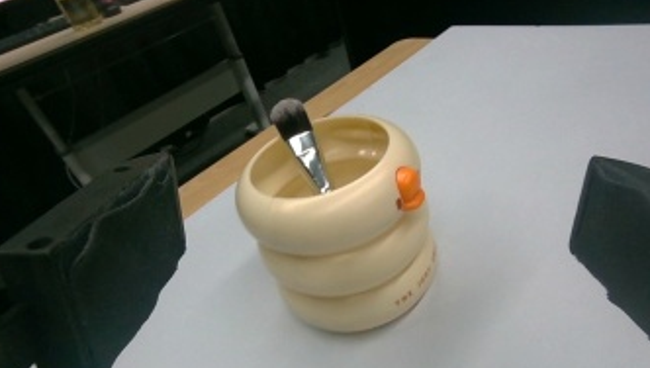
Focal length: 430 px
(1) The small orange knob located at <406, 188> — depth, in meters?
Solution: around 0.203 m
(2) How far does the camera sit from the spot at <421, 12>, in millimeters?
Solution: around 1089 mm
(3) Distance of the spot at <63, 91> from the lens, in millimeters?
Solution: around 1541 mm
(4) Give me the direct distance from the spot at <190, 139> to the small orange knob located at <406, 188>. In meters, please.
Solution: around 2.188 m
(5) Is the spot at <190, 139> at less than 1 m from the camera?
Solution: no
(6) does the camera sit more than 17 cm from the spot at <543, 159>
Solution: yes
